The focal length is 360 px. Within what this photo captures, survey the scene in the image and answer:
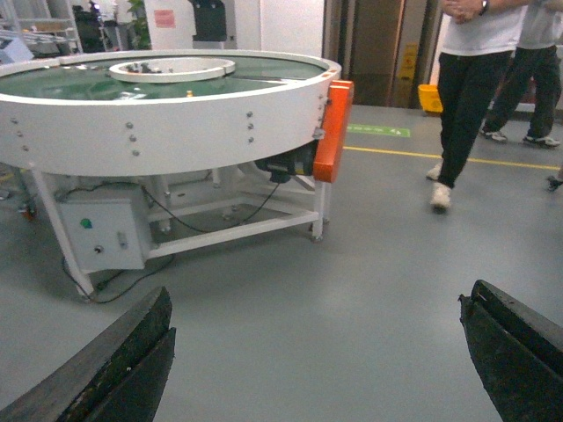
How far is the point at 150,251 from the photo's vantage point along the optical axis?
4.933 ft

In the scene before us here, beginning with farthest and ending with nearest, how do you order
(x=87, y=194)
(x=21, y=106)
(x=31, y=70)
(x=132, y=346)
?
(x=31, y=70) → (x=87, y=194) → (x=21, y=106) → (x=132, y=346)

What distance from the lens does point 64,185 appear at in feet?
4.337

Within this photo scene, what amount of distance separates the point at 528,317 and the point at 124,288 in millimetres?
1702

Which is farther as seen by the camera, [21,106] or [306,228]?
[306,228]

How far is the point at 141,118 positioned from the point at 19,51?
5.828 feet

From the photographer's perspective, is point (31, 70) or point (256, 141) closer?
point (256, 141)

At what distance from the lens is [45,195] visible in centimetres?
122.6

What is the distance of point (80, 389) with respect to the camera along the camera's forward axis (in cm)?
6.5

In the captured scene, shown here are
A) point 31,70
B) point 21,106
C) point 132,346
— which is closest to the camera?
point 132,346

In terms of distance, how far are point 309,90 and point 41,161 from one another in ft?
3.085

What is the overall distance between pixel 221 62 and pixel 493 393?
1997mm

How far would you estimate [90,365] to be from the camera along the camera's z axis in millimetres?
69

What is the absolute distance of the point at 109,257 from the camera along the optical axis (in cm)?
138.3

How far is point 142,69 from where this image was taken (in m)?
1.879

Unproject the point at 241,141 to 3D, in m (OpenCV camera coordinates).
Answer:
(-0.159, -0.258, 1.203)

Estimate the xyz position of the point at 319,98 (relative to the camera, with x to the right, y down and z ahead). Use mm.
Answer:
(122, -469, 1408)

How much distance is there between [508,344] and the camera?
84 millimetres

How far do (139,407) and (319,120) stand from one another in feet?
4.781

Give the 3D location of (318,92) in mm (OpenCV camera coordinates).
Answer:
(117, -487, 1389)

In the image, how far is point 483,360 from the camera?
94 mm

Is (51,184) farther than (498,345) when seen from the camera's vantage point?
Yes

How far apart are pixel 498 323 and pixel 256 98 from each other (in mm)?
1171
